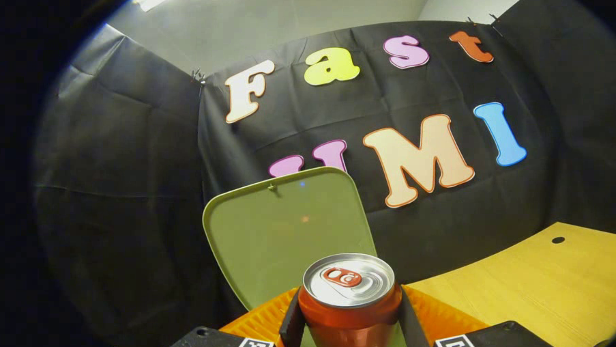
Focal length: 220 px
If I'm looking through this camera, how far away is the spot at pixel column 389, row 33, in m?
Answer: 0.776 meters
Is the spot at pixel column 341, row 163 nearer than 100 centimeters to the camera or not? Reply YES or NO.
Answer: YES
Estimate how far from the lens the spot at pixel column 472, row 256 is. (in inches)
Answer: 20.7 inches
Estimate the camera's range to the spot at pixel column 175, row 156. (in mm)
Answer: 701 millimeters
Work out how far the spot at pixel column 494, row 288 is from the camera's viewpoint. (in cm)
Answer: 33.0 centimeters
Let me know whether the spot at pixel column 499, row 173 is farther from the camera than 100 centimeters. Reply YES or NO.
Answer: NO
